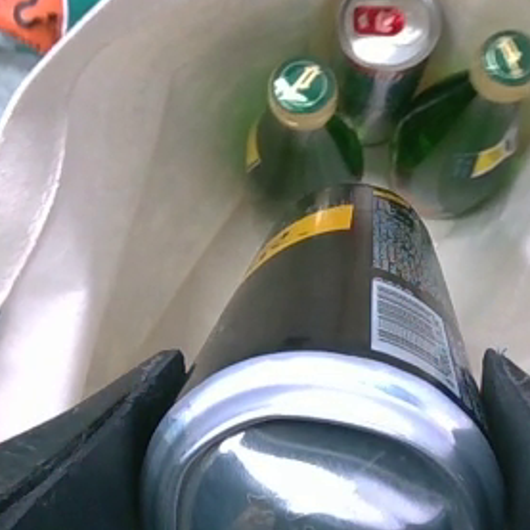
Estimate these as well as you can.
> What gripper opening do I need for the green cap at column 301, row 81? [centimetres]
2.7 centimetres, roughly.
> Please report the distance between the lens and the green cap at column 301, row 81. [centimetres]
30.4 centimetres from the camera.
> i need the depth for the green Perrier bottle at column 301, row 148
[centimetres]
It's about 34.5 centimetres away.
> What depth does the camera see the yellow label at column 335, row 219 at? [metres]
About 0.176 metres from the camera.
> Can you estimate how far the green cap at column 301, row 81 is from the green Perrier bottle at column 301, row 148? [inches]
Best guess: 1.8 inches.
